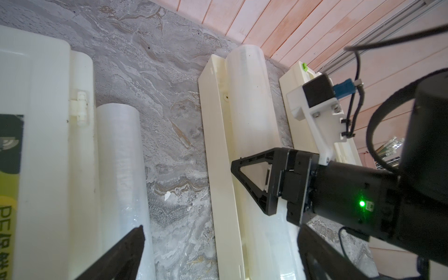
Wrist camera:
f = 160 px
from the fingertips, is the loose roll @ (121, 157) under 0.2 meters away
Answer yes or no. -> Yes
